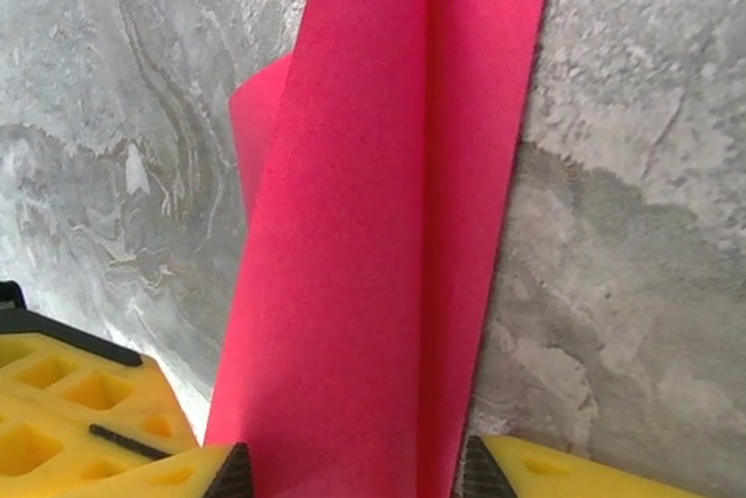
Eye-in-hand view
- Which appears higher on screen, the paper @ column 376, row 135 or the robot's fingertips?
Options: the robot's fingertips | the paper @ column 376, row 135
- the paper @ column 376, row 135
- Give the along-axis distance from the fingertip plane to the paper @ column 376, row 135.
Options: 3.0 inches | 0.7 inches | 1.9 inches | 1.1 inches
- 0.7 inches
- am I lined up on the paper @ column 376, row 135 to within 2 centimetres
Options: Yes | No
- No
